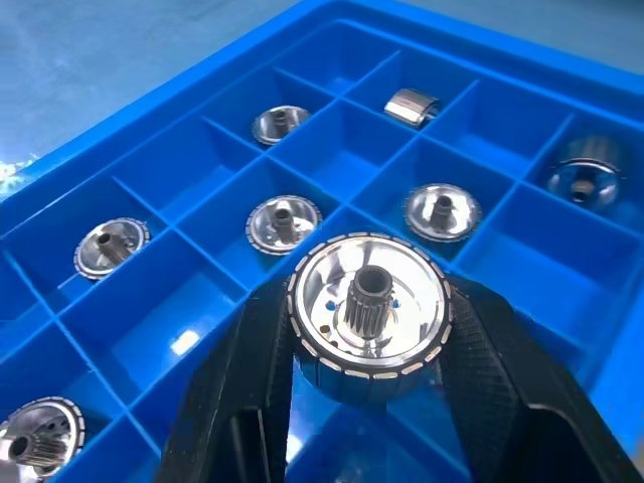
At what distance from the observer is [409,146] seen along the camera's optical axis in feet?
0.576

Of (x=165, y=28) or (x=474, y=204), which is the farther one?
(x=165, y=28)

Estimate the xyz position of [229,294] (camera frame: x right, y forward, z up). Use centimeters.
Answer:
(-3.7, 17.0, -2.3)

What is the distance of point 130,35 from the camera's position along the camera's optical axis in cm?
32.3

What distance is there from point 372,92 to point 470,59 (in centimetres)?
4.9

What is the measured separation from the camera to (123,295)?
15.8 centimetres

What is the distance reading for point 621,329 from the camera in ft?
0.349

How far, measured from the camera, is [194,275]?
17.9 centimetres

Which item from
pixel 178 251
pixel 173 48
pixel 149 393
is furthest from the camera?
pixel 173 48

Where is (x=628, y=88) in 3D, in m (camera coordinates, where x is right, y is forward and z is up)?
(0.123, 0.155, 0.060)

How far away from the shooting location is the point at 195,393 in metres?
0.064

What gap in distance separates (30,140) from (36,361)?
18.2cm

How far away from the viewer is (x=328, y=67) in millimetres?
234

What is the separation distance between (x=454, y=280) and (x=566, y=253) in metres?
0.103

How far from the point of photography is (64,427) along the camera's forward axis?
0.430 feet

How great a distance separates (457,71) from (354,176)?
0.071 m

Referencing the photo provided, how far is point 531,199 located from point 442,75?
3.22 inches

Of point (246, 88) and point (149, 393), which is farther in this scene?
point (246, 88)

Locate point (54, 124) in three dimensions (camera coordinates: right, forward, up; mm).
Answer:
(-176, 266, 79)

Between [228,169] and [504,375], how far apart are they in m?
0.179

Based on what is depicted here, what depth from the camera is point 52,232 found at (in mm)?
169

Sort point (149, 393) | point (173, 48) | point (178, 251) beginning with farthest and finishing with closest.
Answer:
point (173, 48) > point (178, 251) > point (149, 393)

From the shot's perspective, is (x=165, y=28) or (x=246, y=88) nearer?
(x=246, y=88)
